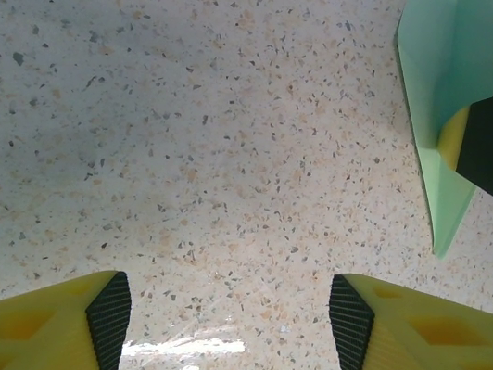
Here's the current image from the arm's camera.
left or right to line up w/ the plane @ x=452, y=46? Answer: Right for the plane @ x=452, y=46.
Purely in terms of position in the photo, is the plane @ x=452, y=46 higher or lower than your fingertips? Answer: The plane @ x=452, y=46 is higher in the photo.
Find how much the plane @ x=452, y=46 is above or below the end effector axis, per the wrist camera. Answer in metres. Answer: Looks like 0.032 m up.
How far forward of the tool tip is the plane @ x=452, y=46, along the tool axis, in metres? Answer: Around 0.171 m forward.
